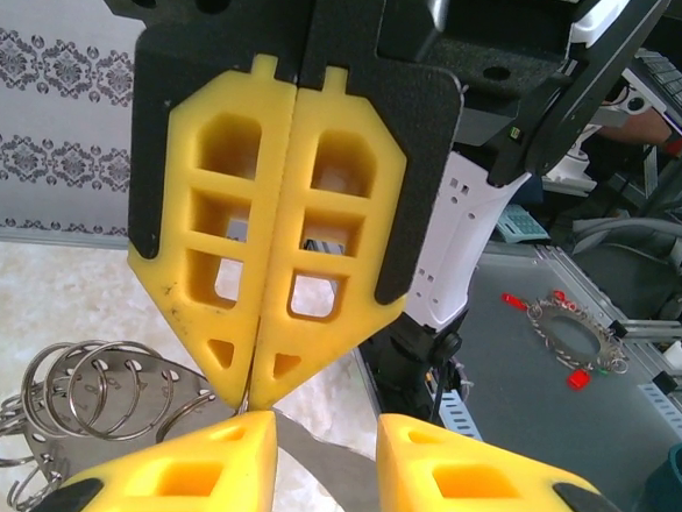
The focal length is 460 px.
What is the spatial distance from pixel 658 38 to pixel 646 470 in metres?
0.515

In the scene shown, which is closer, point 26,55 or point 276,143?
point 276,143

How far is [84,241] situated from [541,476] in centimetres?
70.0

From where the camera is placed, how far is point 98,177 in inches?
25.69

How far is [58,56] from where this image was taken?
0.547 metres

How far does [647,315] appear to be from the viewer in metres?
1.010

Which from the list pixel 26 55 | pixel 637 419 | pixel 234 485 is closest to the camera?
pixel 234 485

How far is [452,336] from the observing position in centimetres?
49.1

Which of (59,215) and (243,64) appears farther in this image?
(59,215)

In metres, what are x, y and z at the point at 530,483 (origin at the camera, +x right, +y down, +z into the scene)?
(0.027, 0.032, 0.065)

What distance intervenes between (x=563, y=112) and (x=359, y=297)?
266 millimetres

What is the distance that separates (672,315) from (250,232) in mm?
1257

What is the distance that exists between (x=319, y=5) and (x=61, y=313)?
0.562 meters

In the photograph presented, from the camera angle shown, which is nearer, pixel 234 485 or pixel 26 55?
pixel 234 485

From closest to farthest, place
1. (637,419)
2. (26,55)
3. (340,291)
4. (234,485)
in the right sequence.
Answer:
1. (234,485)
2. (340,291)
3. (26,55)
4. (637,419)

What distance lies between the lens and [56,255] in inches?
23.12

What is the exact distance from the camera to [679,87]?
48.1cm

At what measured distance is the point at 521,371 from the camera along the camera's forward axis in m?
0.674

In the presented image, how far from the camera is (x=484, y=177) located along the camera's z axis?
0.343m

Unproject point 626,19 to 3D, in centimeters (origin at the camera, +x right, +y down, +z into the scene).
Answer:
(17.1, -14.2, 28.3)

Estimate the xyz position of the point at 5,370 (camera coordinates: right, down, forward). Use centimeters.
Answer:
(-34.0, 11.6, 44.4)

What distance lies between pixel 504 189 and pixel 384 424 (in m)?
0.294

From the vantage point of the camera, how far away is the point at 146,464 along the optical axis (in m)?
0.068
